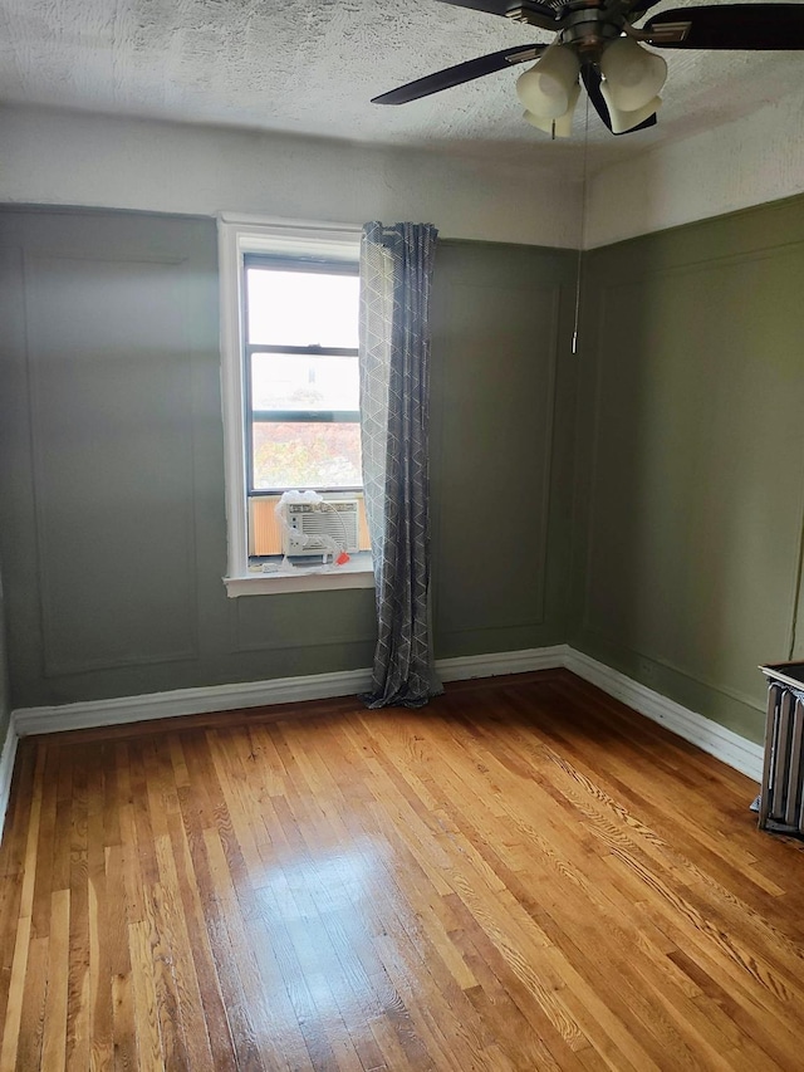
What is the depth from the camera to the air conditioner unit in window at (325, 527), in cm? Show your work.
Opposite edges: (283, 527), (358, 527)
True size parallel to the image plane ≈ 37.5 cm
Size in pixels = 358 - 283 = 75 px
Focal length ≈ 790 px
Depth = focal length * true size / size in pixels = 790 * 37.5 / 75 = 395.0 cm
